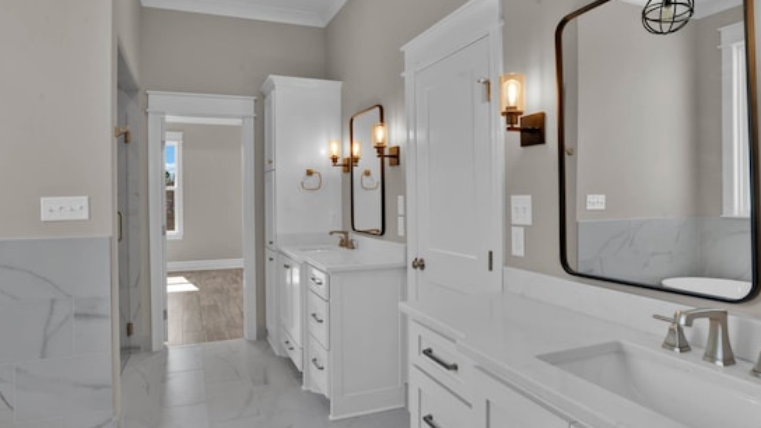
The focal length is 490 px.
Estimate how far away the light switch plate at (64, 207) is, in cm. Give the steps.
Opposite edges: (39, 209), (89, 208)
True size ≈ 24.7 cm
Size in pixels = √((89 - 39)² + (209 - 208)²) = 50 px
Depth = focal length · true size / size in pixels = 490 · 24.7 / 50 = 242.1 cm
